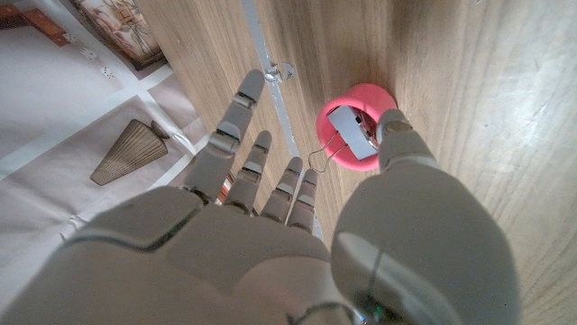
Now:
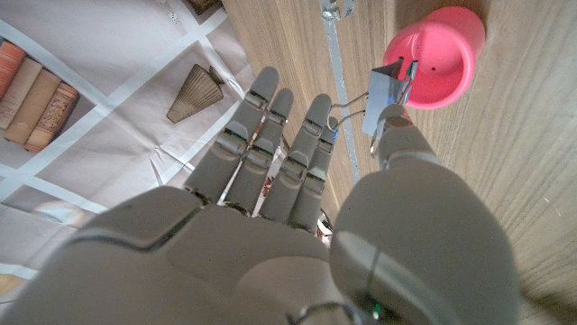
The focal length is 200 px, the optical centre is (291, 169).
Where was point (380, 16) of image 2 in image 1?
[318, 81]
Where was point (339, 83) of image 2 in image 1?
[289, 138]
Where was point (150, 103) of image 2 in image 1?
[67, 164]
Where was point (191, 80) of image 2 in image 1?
[127, 136]
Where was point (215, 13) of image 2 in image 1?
[159, 70]
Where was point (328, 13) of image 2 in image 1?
[270, 76]
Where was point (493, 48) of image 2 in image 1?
[419, 113]
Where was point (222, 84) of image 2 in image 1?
[166, 138]
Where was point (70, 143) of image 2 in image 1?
out of view
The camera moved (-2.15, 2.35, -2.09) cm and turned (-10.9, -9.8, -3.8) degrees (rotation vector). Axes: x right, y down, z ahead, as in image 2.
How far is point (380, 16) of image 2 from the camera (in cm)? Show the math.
In image 1: (318, 81)
Lens distortion: small, but non-square pixels can throw off triangulation
Estimated depth ≈ 20.4 cm
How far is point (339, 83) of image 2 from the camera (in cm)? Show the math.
In image 1: (289, 138)
Lens distortion: small, but non-square pixels can throw off triangulation
Estimated depth ≈ 30.4 cm
